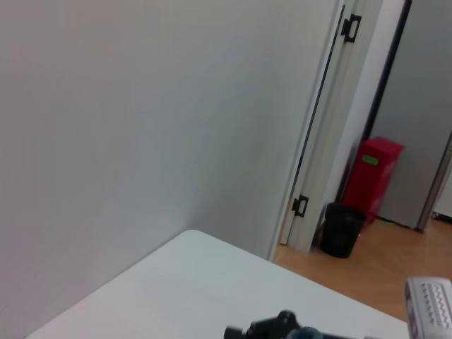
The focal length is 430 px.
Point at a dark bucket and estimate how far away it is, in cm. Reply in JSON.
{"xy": [342, 229], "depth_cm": 235.4}
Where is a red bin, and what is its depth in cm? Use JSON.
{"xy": [371, 177], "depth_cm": 267.0}
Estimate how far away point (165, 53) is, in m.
0.584
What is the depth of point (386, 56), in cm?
276.5
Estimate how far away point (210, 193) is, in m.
0.885
